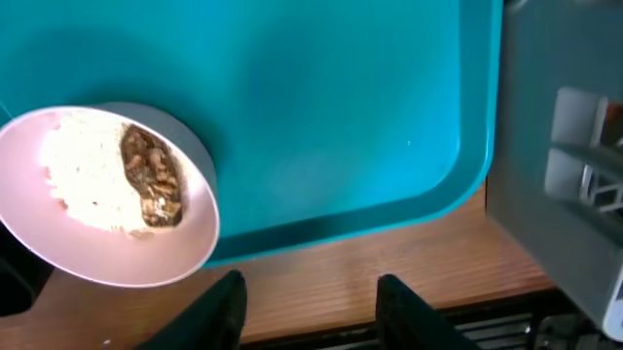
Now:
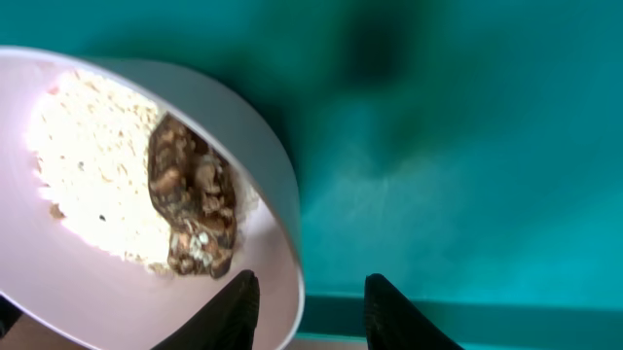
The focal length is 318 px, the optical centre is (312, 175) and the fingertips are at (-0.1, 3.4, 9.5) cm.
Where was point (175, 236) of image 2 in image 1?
[144, 202]
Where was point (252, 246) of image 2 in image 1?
[194, 206]
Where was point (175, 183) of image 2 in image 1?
[139, 162]
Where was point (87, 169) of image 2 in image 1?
[81, 171]
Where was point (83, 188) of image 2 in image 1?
[80, 184]
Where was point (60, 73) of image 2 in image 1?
[61, 117]
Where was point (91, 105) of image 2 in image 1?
[81, 132]
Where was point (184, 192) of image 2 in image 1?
[145, 166]
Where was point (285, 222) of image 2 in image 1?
[208, 179]
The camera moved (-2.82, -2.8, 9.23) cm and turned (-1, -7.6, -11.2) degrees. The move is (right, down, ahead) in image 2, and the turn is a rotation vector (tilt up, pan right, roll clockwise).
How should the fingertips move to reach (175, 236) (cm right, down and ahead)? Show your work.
Match in image 1: (144, 202)
Lens distortion: small
With the camera's turn undone = (144, 202) rotated by (1, 7.6, 11.2) degrees = (193, 168)
Disparity in y = 168 − 236 = -68 px
Pixels from centre = 168 − 175 = -7 px
Depth = (focal length × move down − pixels from centre × move ahead) / disparity = (318 × (-2.8) − (-7) × 9.23) / (-68) = (-890.4 − (-64.61)) / (-68) = -825.79 / (-68) = 12.1 cm
Right of the camera = (x − centre x) × depth / focal length = (175 − 312) × 12.1 / 318 = -5.2 cm
Down from the camera = (y − centre y) × depth / focal length = (236 − 175) × 12.1 / 318 = 2.3 cm
Offset = (right, down, depth) − fingertips = (-5.2, 2.3, 12.1) − (-0.1, 3.4, 9.5) = (-5.1, -1.1, 2.6) cm
Is that point where the fingertips would close? no
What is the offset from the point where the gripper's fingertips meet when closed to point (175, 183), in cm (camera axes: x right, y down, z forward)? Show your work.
Match in image 1: (139, 162)
Lens distortion: small
With the camera's turn undone = (139, 162) rotated by (1, 7.6, 11.2) degrees = (196, 130)
Disparity in y = 130 − 183 = -53 px
Pixels from centre = 130 − 175 = -45 px
Depth = (focal length × move down − pixels from centre × move ahead) / disparity = (318 × (-2.8) − (-45) × 9.23) / (-53) = (-890.4 − (-415.35)) / (-53) = -475.05 / (-53) = 9.0 cm
Right of the camera = (x − centre x) × depth / focal length = (175 − 312) × 9.0 / 318 = -3.9 cm
Down from the camera = (y − centre y) × depth / focal length = (183 − 175) × 9.0 / 318 = 0.2 cm
Offset = (right, down, depth) − fingertips = (-3.9, 0.2, 9.0) − (-0.1, 3.4, 9.5) = (-3.8, -3.2, -0.5) cm
Is that point where the fingertips would close? no
